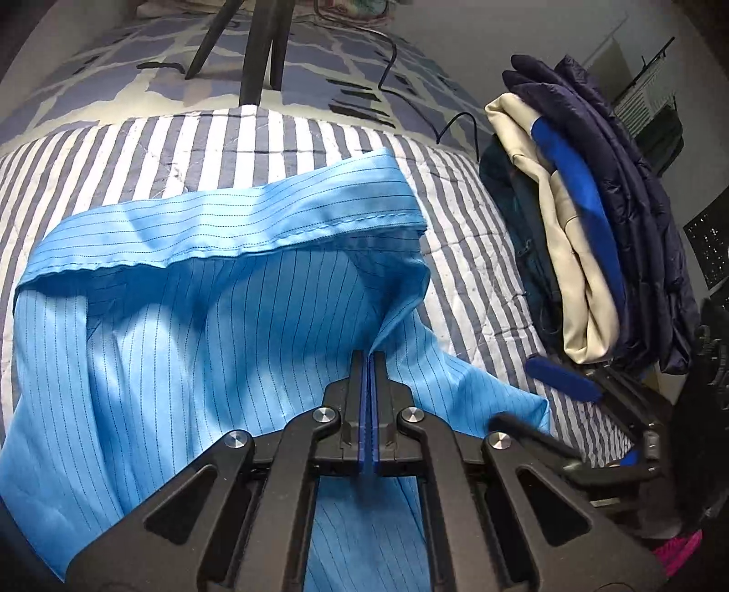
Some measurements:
[request] between the large light-blue pinstriped garment at [191, 291] and the striped bedspread at [182, 136] which is further from camera
Answer in a sentence.
[reply] Checking the large light-blue pinstriped garment at [191, 291] against the striped bedspread at [182, 136], the farther from the camera turns out to be the striped bedspread.
[request] distance from the striped bedspread at [182, 136] to the large light-blue pinstriped garment at [191, 291]? In inches, please. Answer in a sentence.
[reply] A string stretched from the striped bedspread at [182, 136] to the large light-blue pinstriped garment at [191, 291] would measure 5.1 in.
[request] Give me the depth of the surface at [238, 446]. In inches, please. Tell me briefly.
[reply] The surface at [238, 446] is at a depth of 2.4 in.
[request] how far is it the surface at [354, 112] to the surface at [369, 65]
In inches, please. Answer in a sentence.
[reply] The actual distance between the surface at [354, 112] and the surface at [369, 65] is close to 10.2 in.
[request] Estimate the real-world distance between the surface at [385, 456] and the surface at [606, 327]. In inches, please. Answer in a sentence.
[reply] The Euclidean distance from the surface at [385, 456] to the surface at [606, 327] measures 7.6 in.
[request] How far from the camera would you say the surface at [369, 65] is? In inches, please. Answer in a sentence.
[reply] The estimated depth of the surface at [369, 65] from the camera is 16.1 in.
[request] At what distance from the camera does the surface at [606, 327] appear? In inches, please. Tell me briefly.
[reply] The depth of the surface at [606, 327] is 5.9 in.
